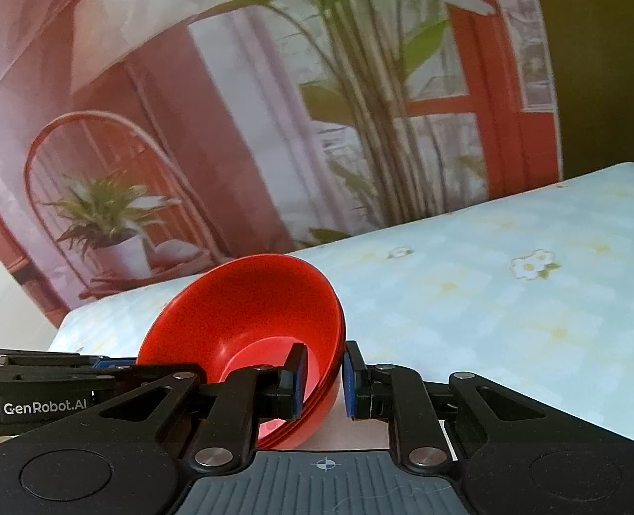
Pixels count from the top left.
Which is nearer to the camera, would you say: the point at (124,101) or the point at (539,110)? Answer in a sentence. I'd say the point at (539,110).
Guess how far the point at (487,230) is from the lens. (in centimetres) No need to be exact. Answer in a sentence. The point at (487,230) sits about 35 centimetres away.
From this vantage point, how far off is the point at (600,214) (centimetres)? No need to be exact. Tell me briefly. Somewhere near 30 centimetres.
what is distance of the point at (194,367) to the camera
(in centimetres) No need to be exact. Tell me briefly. 18 centimetres.
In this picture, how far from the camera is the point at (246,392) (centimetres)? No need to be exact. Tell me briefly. 8 centimetres or so.
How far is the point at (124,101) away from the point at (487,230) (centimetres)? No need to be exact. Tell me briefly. Roughly 49 centimetres.
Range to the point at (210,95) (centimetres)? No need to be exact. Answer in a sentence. Its depth is about 41 centimetres.
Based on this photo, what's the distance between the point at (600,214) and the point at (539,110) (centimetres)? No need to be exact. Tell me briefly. approx 14 centimetres
